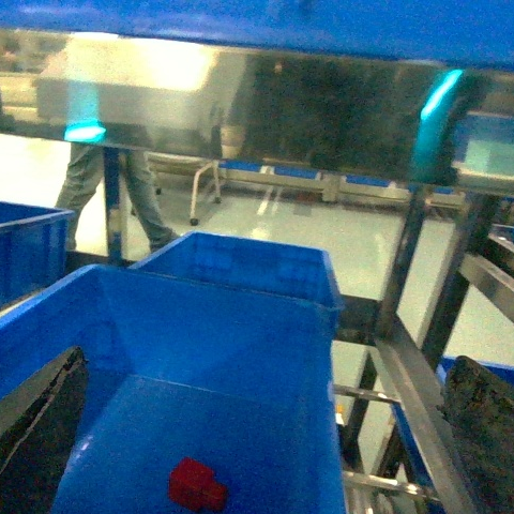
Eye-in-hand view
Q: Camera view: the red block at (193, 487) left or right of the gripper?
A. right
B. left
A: B
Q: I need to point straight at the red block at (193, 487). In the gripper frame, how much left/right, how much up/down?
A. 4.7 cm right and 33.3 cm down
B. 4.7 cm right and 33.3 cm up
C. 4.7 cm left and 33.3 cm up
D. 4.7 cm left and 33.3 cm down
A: D
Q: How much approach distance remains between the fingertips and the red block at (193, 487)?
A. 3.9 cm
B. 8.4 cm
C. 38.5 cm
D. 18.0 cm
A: D
